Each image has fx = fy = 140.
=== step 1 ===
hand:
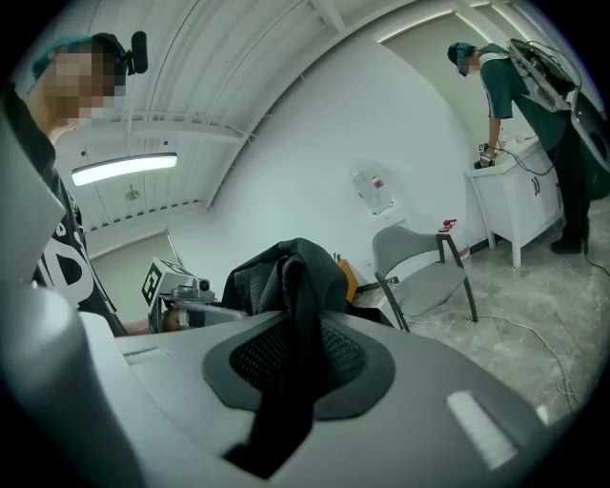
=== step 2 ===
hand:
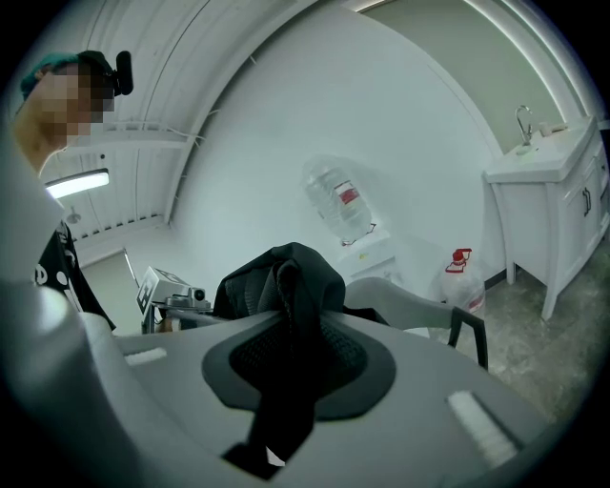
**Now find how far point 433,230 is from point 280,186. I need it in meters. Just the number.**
1.18

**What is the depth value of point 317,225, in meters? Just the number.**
1.13

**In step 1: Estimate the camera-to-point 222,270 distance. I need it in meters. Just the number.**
2.96

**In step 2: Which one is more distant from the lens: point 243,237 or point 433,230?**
point 243,237

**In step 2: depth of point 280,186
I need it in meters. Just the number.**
1.16

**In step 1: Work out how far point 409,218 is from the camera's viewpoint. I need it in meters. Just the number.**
1.32

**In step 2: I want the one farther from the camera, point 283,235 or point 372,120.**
point 283,235

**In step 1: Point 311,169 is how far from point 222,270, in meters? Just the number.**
2.76

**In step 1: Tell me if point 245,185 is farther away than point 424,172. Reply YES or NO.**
YES

